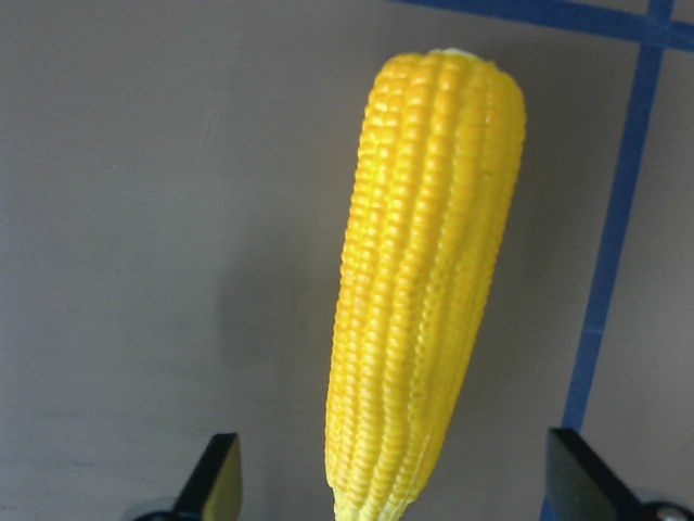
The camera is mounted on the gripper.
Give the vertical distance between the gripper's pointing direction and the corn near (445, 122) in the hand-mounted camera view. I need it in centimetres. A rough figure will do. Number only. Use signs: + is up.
+10
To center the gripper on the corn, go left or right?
right
